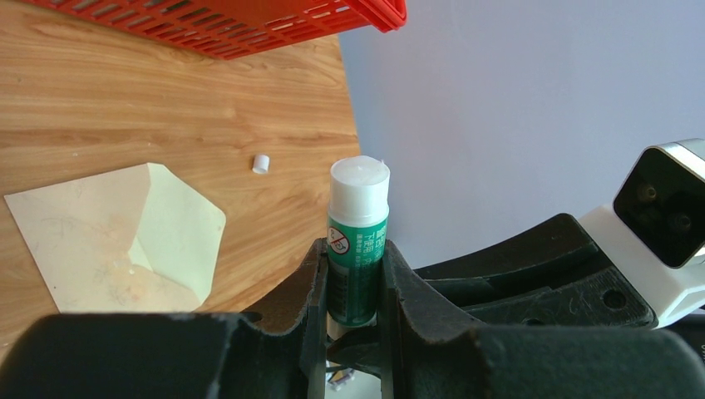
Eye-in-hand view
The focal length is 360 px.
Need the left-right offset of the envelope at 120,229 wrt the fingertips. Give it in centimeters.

It comes to 21.8 cm to the left.

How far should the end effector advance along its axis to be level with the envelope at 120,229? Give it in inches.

4.2 in forward.

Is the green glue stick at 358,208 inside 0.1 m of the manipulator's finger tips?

yes

